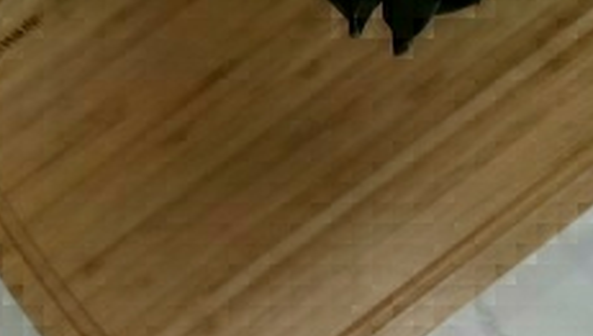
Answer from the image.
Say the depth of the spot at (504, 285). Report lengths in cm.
Approximately 40.7 cm
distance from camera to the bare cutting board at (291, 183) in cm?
Approximately 40.1 cm
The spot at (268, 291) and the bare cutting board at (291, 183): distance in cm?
Approximately 5.5 cm
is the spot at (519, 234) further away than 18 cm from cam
Yes
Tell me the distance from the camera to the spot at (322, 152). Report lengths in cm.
Approximately 40.3 cm
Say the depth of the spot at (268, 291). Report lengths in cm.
Approximately 39.2 cm
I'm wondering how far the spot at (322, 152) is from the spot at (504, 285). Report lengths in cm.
Approximately 11.3 cm
